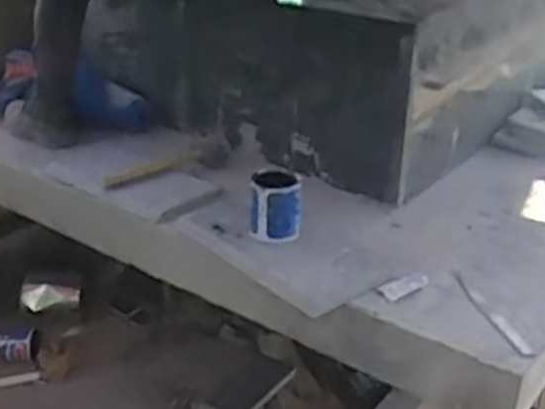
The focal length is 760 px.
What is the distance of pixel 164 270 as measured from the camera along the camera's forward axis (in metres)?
1.69

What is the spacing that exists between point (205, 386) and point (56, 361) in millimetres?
454

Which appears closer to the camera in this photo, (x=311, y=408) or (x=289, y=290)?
(x=289, y=290)

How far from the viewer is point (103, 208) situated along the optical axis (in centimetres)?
171.7

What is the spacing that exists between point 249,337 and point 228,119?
608mm

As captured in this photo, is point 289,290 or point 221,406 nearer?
point 289,290

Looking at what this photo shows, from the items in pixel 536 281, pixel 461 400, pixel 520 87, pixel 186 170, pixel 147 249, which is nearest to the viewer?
pixel 461 400

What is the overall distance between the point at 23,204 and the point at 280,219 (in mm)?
753

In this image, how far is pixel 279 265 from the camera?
1459mm

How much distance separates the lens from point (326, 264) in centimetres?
147.8

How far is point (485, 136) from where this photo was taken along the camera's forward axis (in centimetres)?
207.1

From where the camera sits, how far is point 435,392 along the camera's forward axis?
1.30 meters

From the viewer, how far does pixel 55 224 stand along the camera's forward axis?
6.032ft

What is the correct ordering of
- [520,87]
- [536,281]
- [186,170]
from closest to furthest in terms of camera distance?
[536,281]
[186,170]
[520,87]

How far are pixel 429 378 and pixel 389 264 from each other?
0.785 ft

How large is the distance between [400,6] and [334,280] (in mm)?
631

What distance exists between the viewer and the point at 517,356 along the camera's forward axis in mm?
1249

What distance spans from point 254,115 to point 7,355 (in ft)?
3.33

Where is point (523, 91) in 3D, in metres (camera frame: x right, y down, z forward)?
(0.724, -0.325, 2.202)

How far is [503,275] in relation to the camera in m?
1.44

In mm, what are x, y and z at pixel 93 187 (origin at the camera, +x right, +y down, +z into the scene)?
(-400, -39, 1713)

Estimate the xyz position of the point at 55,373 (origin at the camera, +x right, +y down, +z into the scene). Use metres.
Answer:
(-0.616, 0.479, 2.170)
